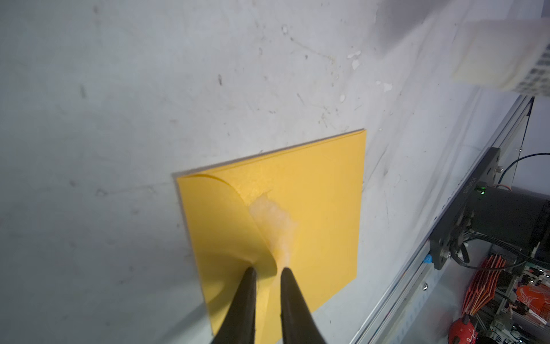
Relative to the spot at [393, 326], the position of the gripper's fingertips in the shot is higher.
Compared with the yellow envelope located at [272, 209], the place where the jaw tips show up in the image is lower.
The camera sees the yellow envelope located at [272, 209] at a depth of 94 millimeters.
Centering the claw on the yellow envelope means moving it 1 millimeter to the right and 29 millimeters up.
